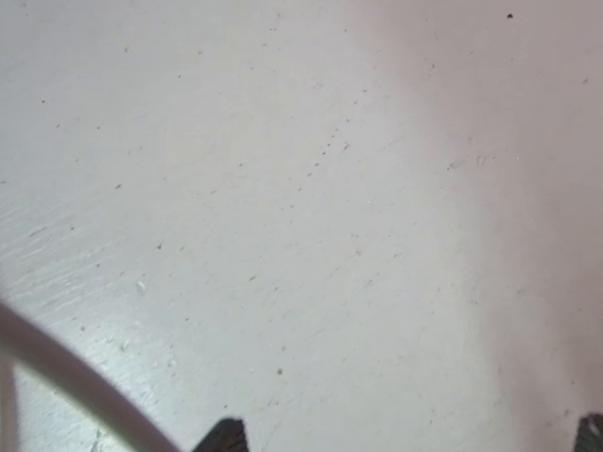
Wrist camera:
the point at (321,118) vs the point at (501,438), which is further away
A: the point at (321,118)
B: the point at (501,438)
A
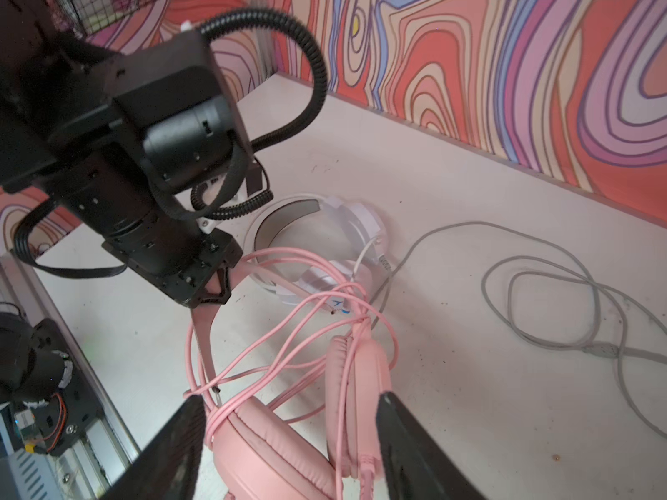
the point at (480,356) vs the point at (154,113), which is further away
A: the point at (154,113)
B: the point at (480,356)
B
